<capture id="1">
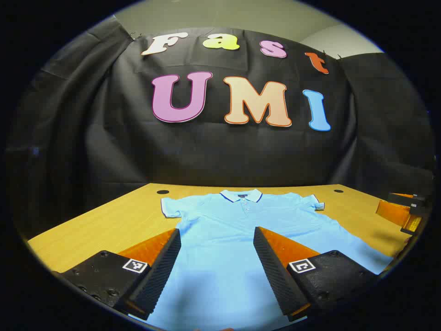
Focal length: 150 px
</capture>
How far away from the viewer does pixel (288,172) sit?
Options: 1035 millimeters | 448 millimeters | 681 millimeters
681 millimeters
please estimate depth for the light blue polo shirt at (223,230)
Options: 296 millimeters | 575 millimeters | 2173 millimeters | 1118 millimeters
296 millimeters
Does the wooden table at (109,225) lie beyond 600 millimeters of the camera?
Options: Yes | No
No
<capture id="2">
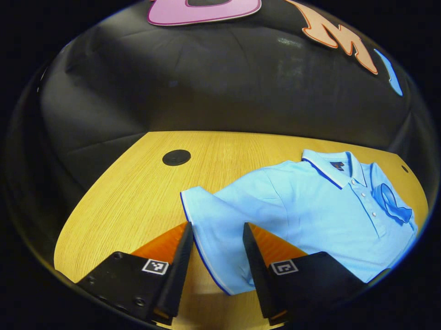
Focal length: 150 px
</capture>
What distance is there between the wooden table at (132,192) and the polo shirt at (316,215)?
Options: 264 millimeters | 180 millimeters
264 millimeters
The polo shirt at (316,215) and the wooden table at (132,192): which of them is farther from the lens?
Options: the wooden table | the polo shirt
the wooden table
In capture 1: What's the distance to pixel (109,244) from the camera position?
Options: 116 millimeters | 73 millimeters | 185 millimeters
185 millimeters
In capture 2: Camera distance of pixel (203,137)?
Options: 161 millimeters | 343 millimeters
343 millimeters
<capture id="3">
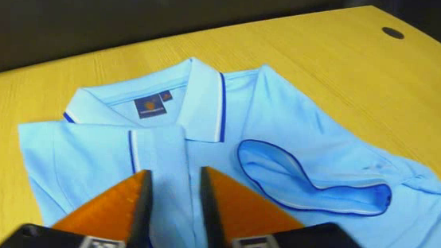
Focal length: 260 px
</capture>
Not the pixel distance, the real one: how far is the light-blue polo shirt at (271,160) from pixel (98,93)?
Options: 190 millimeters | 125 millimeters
190 millimeters
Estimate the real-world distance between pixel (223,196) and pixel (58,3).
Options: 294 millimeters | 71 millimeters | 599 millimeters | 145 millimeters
294 millimeters
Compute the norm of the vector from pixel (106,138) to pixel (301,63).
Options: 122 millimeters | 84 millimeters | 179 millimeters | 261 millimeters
261 millimeters
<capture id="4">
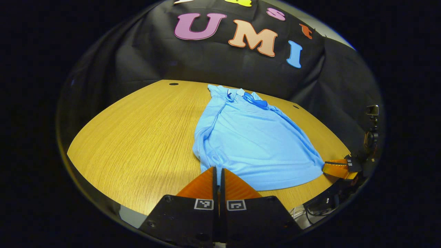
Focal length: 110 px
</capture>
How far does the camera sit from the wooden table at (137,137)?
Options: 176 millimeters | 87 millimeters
176 millimeters
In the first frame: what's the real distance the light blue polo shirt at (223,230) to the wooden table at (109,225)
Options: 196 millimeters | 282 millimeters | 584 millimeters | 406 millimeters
282 millimeters
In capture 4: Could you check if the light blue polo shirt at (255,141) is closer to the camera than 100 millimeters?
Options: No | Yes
No
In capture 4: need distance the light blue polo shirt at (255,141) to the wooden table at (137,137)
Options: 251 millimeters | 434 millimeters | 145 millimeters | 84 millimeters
251 millimeters
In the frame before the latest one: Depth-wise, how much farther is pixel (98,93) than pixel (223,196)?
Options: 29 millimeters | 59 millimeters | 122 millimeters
122 millimeters
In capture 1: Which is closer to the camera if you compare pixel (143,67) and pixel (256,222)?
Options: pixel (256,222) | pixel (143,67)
pixel (256,222)
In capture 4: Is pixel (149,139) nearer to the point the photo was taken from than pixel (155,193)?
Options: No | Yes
No
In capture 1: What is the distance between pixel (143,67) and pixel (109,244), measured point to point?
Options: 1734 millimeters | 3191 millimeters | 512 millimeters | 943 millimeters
943 millimeters
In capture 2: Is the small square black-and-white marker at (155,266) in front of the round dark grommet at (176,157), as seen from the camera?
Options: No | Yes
Yes
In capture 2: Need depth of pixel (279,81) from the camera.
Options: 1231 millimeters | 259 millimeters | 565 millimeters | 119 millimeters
259 millimeters
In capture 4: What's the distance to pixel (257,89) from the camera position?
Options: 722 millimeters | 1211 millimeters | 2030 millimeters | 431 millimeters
722 millimeters
